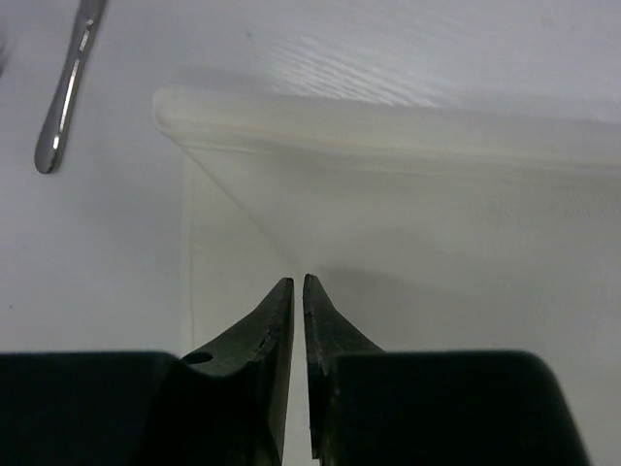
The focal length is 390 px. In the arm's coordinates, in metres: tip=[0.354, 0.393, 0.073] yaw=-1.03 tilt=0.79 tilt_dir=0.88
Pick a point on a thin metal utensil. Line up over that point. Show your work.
Thin metal utensil: pixel (54, 131)
Where the gripper would land: (327, 265)
Error right in the picture ≈ -0.170 m
Error up in the picture ≈ 0.073 m
Picture right, in the arm's axes = (cos(yaw), sin(yaw)) = (cos(-1.03), sin(-1.03)) = (0.515, -0.857)
Picture up, in the arm's axes = (-sin(yaw), cos(yaw)) = (0.857, 0.515)
Move = error right × picture right + error up × picture up = -0.170 × (0.515, -0.857) + 0.073 × (0.857, 0.515) = (-0.025, 0.183) m
Target = tip + move = (0.354, 0.393) + (-0.025, 0.183) = (0.329, 0.576) m
Distance to move = √((-0.025)² + 0.183²) = 0.185 m
Lined up already (within 0.02 m)? 0.185 ≥ 0.02, so no
